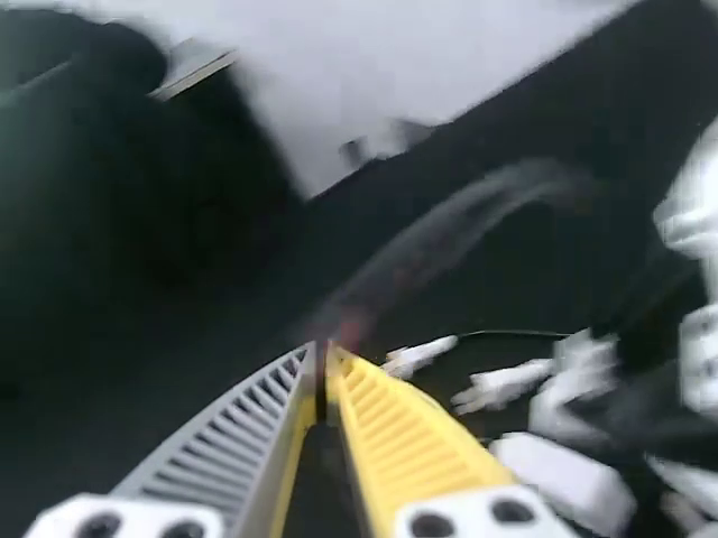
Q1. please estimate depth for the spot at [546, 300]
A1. 32.1 centimetres.

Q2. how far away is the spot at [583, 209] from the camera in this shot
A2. 37.1 centimetres.

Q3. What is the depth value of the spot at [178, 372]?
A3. 38.7 centimetres.

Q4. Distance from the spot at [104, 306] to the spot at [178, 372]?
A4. 12.1 centimetres.

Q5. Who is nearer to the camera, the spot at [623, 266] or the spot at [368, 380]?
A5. The spot at [368, 380].

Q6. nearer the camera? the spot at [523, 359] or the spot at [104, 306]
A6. The spot at [523, 359].

